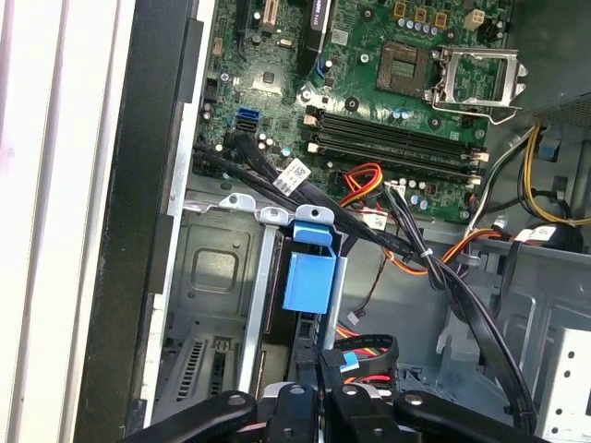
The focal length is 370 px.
Prompt: How far is the spot at (97, 15) from me, looking through this camera in centimetres? Number only.
Response: 29

Prompt: Please identify which of the spot at (417, 193) and the spot at (420, 410) is nearest the camera.
Response: spot at (420, 410)

Prompt: Which one's further back, the spot at (105, 420) or the spot at (501, 321)?
Response: spot at (501, 321)

